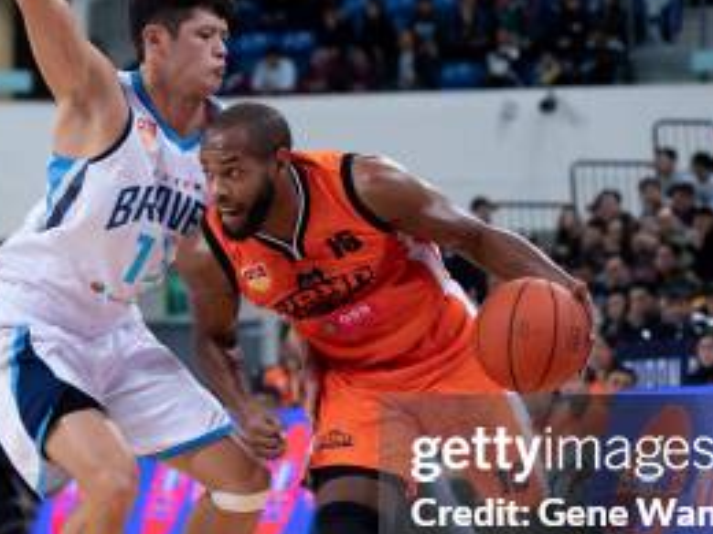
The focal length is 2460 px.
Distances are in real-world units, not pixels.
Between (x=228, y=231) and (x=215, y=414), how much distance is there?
0.63 m

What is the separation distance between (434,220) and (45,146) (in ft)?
62.6

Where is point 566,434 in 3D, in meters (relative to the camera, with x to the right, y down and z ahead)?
(1.08, 0.86, 12.72)

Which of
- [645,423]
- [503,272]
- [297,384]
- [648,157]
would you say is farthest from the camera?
[648,157]

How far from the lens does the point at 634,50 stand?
80.8ft

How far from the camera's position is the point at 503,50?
24.4 metres

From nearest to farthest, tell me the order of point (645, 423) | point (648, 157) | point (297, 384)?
point (645, 423) → point (297, 384) → point (648, 157)

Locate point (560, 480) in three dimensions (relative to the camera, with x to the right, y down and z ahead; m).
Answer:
(1.01, 1.06, 12.20)

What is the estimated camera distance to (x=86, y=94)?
6.67 metres

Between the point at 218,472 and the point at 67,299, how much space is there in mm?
663

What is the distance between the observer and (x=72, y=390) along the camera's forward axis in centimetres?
682

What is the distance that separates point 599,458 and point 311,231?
622cm

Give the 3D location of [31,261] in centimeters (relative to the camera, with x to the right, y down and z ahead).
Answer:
(-92, -2, 692)

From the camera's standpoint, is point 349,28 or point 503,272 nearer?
point 503,272

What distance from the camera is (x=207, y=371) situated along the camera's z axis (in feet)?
23.4

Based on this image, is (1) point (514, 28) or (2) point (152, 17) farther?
(1) point (514, 28)

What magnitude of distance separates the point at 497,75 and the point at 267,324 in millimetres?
3503

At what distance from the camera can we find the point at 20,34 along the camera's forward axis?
105ft

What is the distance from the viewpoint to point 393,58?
25431 millimetres

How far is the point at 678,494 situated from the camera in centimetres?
1267

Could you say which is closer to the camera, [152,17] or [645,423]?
[152,17]

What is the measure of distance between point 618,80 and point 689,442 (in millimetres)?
12253

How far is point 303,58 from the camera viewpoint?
1015 inches
